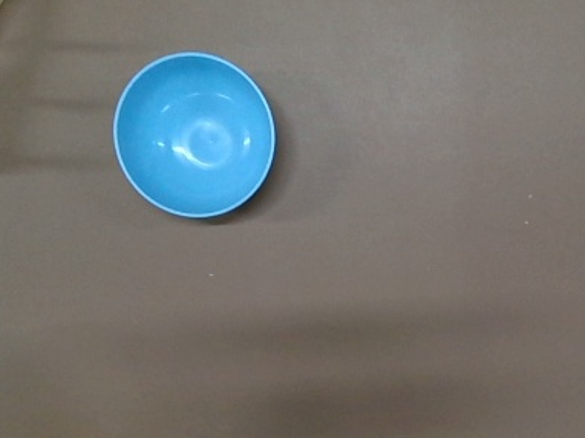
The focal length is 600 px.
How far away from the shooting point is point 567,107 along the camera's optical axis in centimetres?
52.7

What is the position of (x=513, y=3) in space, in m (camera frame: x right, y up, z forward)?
(0.198, 0.192, 0.529)

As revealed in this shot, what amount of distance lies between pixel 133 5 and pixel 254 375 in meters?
0.354

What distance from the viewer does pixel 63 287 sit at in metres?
0.588

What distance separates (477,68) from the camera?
53.5 cm

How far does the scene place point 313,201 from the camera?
0.557m

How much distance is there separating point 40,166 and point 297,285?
26.0cm

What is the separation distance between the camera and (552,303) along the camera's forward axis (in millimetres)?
535

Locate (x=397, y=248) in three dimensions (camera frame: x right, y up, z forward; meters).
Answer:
(0.099, -0.028, 0.550)

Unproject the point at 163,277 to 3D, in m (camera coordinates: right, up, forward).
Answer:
(-0.120, -0.057, 0.576)

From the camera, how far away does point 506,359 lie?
54.2cm

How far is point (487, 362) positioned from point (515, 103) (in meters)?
0.244

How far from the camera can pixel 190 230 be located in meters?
0.571

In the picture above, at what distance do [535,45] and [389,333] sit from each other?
0.295 m

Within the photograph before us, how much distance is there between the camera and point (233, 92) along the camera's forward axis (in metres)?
0.535

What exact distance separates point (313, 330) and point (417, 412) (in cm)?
13.1

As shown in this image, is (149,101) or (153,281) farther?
(153,281)

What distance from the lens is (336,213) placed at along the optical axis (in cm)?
55.5

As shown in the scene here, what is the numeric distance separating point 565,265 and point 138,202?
0.405 m

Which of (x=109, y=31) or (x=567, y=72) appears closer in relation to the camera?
(x=567, y=72)
